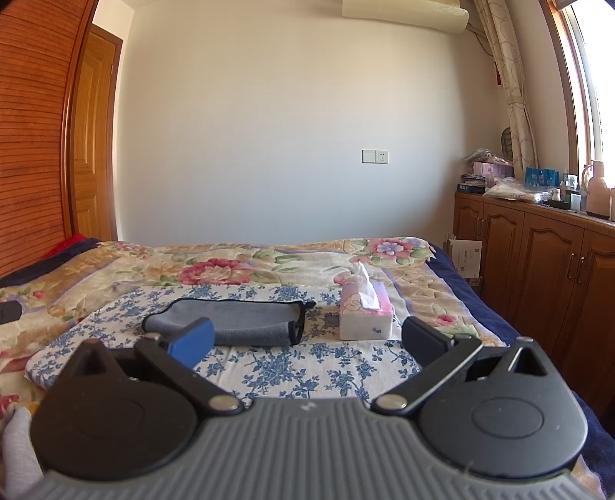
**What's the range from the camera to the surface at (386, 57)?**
148.6 cm.

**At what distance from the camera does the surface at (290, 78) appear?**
155.1 cm.

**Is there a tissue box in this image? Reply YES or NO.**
YES.

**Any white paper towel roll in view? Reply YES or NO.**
NO.

